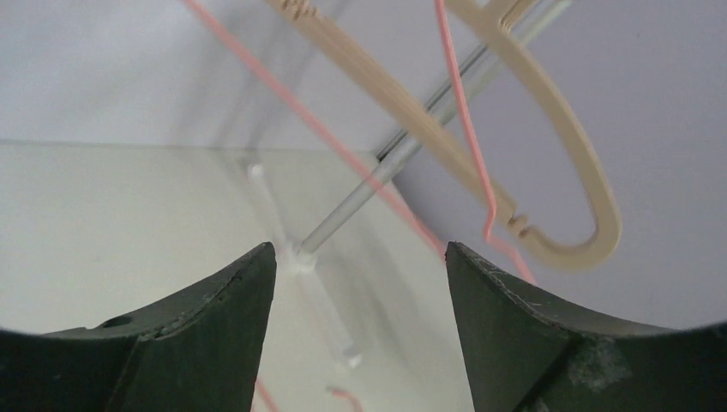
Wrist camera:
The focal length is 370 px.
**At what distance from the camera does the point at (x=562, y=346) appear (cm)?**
It's 6.3cm away.

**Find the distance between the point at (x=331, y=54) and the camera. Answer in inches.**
The camera is 13.6in from the point at (x=331, y=54).

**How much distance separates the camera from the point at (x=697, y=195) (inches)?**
Around 24.1in.

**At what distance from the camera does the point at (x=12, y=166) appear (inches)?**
I'd estimate 17.0in.

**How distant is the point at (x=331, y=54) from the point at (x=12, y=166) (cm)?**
40.6cm or so.

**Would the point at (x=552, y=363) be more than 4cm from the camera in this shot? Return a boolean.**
true

